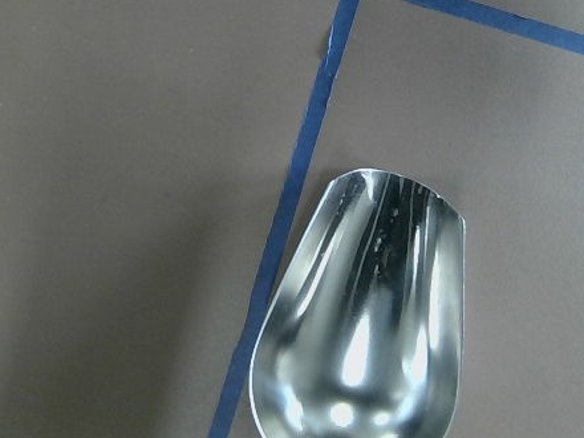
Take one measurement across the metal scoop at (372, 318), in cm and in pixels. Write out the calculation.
Real size ≈ 9.9 cm
Edges: (266, 318), (463, 318)
Size in the image = 463 - 266 = 197 px
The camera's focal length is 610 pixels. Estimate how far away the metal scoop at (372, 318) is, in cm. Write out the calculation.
Depth = focal length · real size / size in the image = 610 · 9.9 / 197 = 30.7 cm
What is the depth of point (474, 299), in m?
0.325
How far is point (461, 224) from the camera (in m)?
0.313
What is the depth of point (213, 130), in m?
0.320
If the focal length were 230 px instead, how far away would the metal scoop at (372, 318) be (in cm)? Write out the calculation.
Depth = focal length · real size / size in the image = 230 · 9.9 / 197 = 11.6 cm
